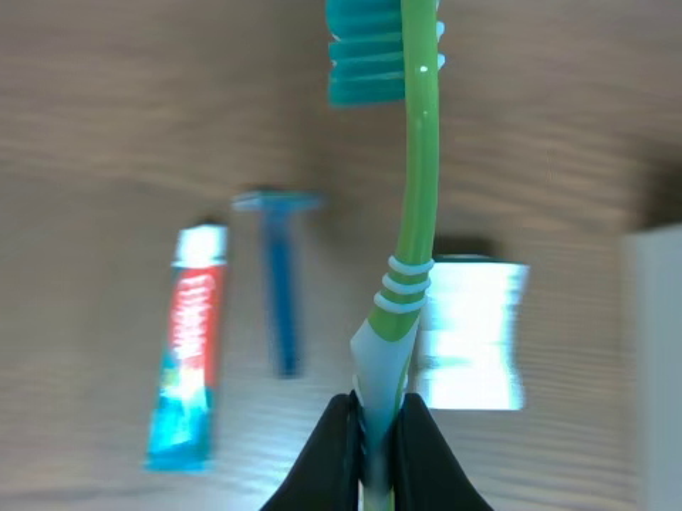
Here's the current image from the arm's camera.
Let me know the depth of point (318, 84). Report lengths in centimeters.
30.7 centimeters
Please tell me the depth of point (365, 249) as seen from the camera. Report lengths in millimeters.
298 millimeters
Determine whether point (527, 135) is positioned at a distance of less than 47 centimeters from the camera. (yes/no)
yes
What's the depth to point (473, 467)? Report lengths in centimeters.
28.7 centimeters
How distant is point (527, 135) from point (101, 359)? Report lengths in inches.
12.2 inches
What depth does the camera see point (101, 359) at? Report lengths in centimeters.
28.9 centimeters
